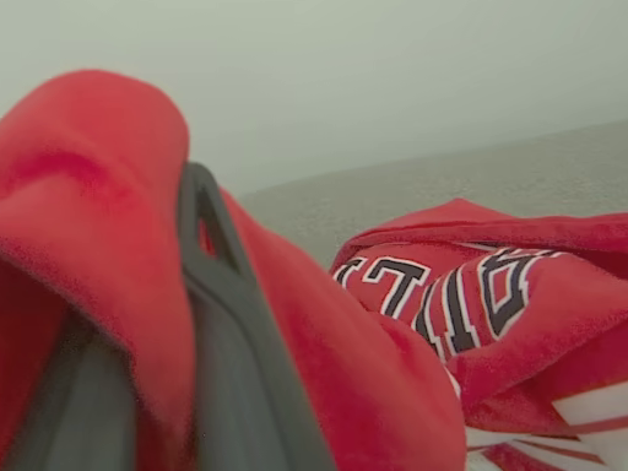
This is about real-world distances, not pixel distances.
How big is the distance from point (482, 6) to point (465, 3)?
21 mm

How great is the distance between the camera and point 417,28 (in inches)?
30.71

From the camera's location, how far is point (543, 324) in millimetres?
226

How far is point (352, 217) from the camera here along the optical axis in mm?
504

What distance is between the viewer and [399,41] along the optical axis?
78.3 cm

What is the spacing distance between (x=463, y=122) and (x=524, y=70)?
0.298ft

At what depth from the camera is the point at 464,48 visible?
0.81 metres

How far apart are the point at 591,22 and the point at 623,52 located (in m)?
0.06

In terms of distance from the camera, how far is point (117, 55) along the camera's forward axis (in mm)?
702

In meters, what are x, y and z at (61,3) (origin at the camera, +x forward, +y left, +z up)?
(0.652, 0.286, 0.274)

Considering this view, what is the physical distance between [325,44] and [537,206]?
37.1 cm

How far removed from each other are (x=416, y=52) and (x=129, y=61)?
0.35 m

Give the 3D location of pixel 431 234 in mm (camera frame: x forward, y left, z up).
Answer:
(332, -56, 1)

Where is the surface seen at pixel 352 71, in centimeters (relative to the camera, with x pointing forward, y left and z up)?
(79.0, -4.5, 20.5)

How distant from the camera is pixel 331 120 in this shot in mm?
819

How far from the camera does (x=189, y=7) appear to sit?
695mm

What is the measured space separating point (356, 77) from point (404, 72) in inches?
2.31

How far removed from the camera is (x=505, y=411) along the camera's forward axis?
24.6 cm
